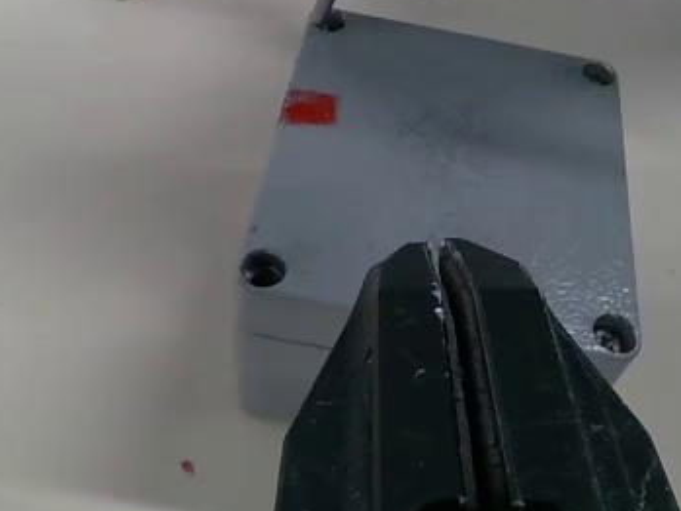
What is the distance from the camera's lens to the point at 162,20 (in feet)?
0.740

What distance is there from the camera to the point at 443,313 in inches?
2.99

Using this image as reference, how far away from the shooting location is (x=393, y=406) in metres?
0.065

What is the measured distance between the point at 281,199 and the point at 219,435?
52 mm

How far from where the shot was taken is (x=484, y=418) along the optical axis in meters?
0.064

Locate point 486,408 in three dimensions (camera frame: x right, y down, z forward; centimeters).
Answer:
(1.2, 1.3, 6.4)

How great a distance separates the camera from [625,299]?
132 mm

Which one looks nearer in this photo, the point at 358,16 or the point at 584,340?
the point at 584,340

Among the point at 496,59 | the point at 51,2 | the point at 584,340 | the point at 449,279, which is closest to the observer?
the point at 449,279

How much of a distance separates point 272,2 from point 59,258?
4.10 inches

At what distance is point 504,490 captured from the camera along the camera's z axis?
5.9 centimetres

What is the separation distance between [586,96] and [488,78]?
21 millimetres

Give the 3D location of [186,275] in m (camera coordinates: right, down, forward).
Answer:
(-0.034, 0.004, 0.175)

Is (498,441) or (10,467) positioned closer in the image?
(498,441)

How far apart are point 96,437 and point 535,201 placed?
0.095 meters

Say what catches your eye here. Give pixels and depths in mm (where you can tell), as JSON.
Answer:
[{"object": "box", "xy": [326, 346]}, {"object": "lid", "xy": [451, 157], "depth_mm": 145}]

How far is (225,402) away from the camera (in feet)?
0.525

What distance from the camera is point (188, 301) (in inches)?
6.76
